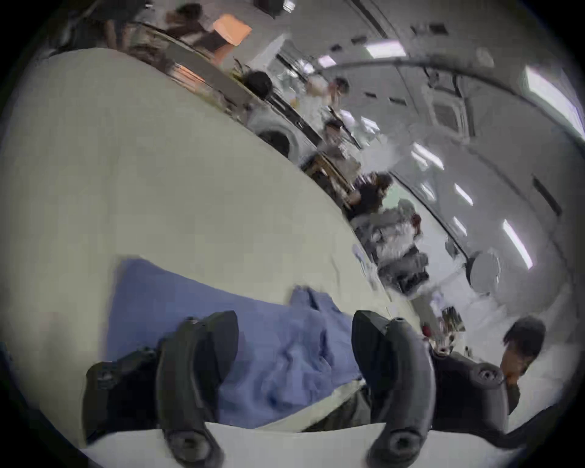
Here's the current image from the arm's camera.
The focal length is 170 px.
The point at (x=273, y=280) sits deeper in the scene than the point at (x=179, y=290), by 13.8 centimetres.
For the point at (x=332, y=177) versus the point at (x=298, y=227), closer to the camera is the point at (x=298, y=227).
The range from the camera to the point at (x=176, y=193) is 22.0 centimetres.
Depth-wise, of the point at (x=279, y=177) and the point at (x=225, y=214), the nearer is the point at (x=225, y=214).
